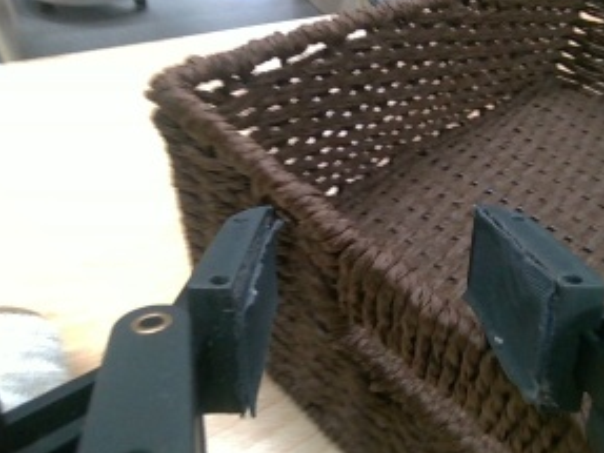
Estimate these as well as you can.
what depth is point <45, 426> at
~2.5 inches.
Need depth of point <118, 234> from the camera.
~10.4 inches.
Need the camera-distance difference: point <38, 119> minus point <569, 298>.
~10.5 inches.
Of point <9, 340> and point <72, 304>, which is a longer way from the camera?
Point <72, 304>.
From where this photo was taken, how far away is point <424, 1>?
~9.6 inches.
Using depth, how far is point <72, 304> from point <118, 234>?
~1.9 inches.
How far is point <424, 1> away from point <45, 426>?
~10.1 inches.
